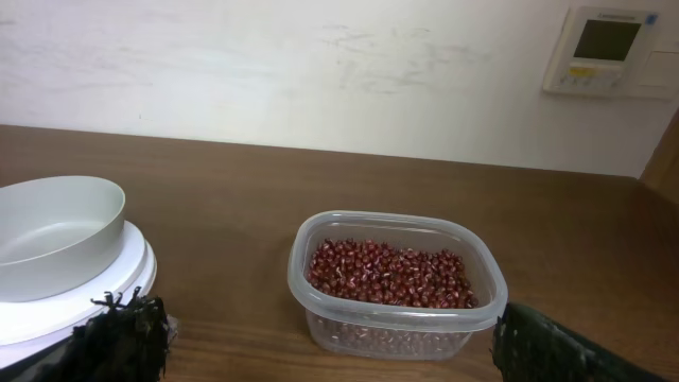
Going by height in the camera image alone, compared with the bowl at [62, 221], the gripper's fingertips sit lower.
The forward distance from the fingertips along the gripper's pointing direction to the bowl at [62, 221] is 201 millimetres.
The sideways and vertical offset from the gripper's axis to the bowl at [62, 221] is 255 millimetres left and 86 millimetres down.
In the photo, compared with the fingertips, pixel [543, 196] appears higher.
